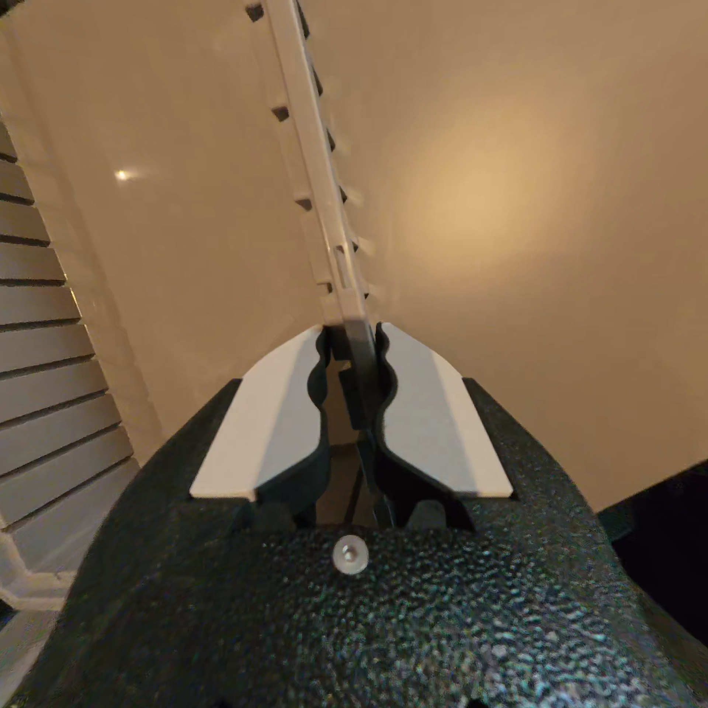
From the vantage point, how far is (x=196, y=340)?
236 millimetres

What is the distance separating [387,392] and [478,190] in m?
0.15

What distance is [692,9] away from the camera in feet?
0.48

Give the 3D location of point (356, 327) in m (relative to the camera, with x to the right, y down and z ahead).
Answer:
(0.001, -0.010, 0.115)

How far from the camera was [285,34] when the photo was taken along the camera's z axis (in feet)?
0.32

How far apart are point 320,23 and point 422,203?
121 mm

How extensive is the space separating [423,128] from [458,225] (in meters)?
0.06

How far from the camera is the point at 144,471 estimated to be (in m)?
0.07

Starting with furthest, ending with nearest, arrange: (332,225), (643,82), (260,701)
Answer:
(643,82) → (332,225) → (260,701)

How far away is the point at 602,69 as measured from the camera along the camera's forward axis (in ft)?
0.52

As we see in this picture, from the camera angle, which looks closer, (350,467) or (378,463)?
(378,463)

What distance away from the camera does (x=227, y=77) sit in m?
0.20

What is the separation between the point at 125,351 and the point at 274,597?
0.883ft

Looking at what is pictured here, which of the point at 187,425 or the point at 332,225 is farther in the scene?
the point at 332,225

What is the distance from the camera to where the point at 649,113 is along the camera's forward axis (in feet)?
0.52

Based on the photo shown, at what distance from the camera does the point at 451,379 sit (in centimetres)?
9.3

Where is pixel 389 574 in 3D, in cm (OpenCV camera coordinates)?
(0.6, 3.5, 4.7)
